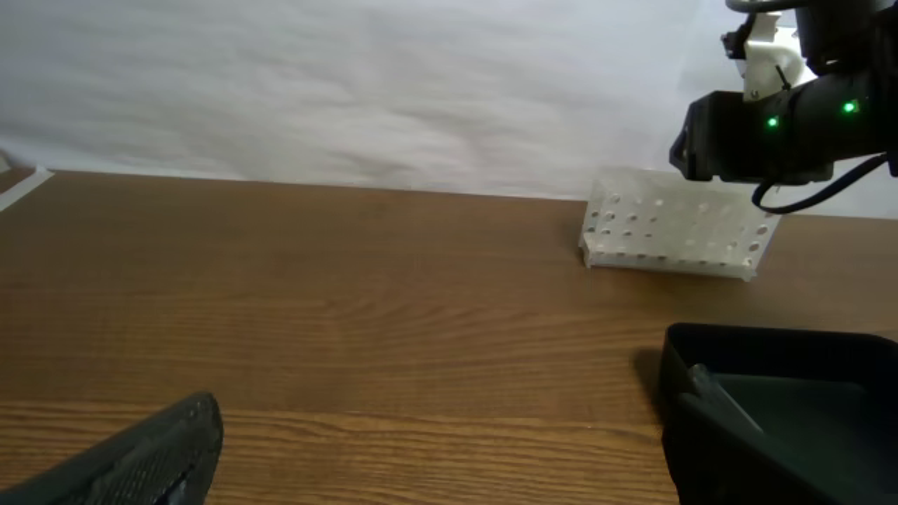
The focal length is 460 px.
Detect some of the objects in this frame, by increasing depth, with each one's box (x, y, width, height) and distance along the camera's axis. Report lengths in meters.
black plastic bin: [659, 324, 239, 181], 0.319 m
white perforated rack: [581, 168, 198, 113], 0.455 m

